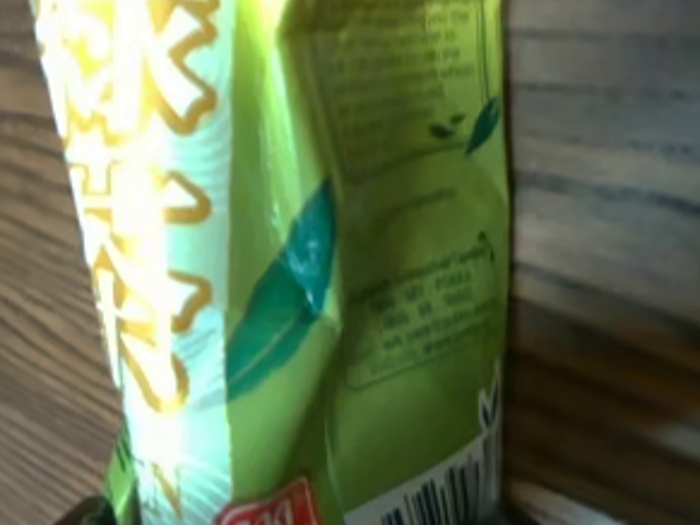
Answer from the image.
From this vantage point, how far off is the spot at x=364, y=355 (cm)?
8.1 centimeters
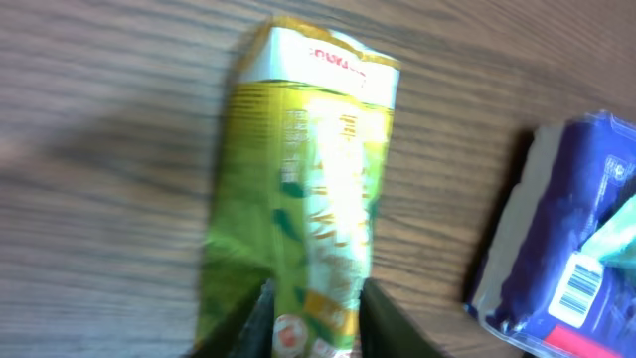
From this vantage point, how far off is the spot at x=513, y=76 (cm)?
20.5 centimeters
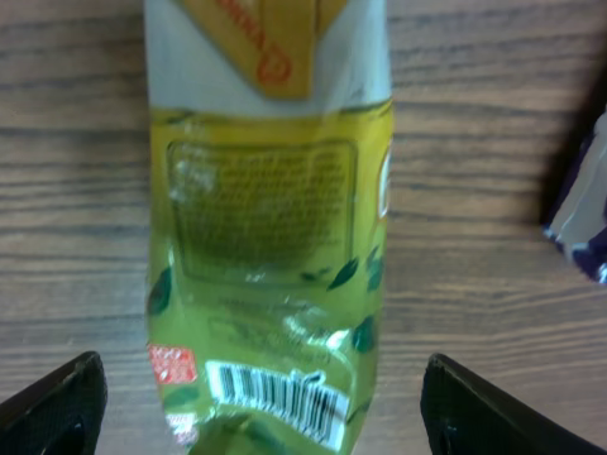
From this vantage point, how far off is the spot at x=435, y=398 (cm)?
9.2 centimeters
